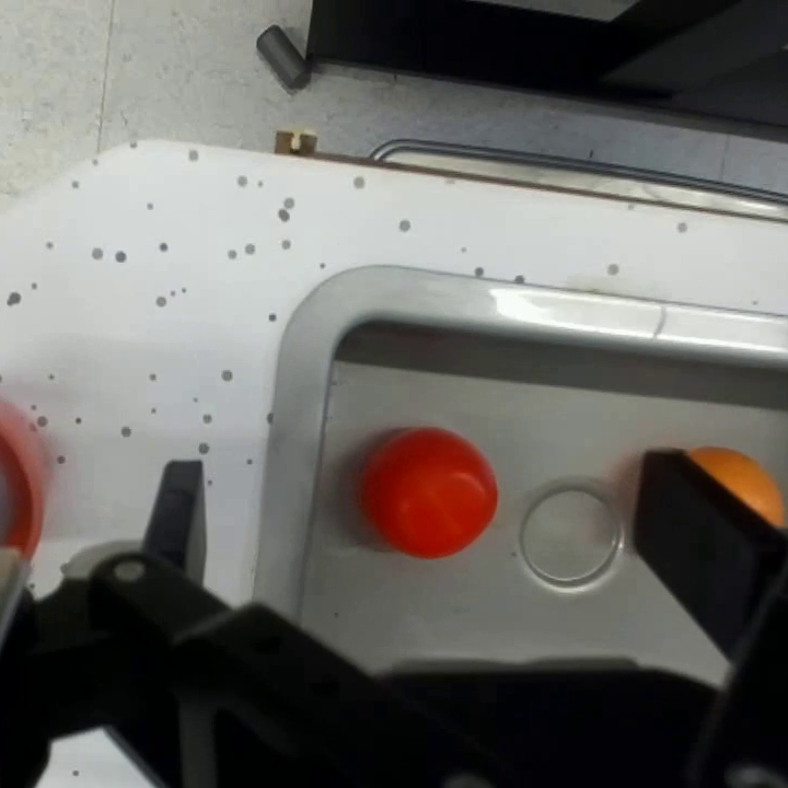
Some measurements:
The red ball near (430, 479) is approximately 4.5 centimetres in width.
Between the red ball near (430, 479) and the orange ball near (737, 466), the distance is 10.7 centimetres.
